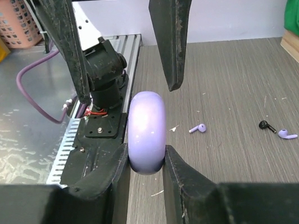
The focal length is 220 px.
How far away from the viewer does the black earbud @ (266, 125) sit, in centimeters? 41.5 centimeters, roughly.
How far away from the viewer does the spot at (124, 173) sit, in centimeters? 10.8 centimeters, roughly.
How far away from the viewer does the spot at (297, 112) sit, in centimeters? 43.6 centimeters, roughly.
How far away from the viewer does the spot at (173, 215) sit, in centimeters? 7.4 centimeters, roughly.
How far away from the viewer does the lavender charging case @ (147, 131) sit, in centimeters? 11.2 centimeters, roughly.
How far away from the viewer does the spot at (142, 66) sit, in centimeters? 60.6 centimeters, roughly.
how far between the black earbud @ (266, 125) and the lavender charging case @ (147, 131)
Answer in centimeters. Close to 37.7 centimeters.
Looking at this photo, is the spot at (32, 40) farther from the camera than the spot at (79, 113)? Yes.
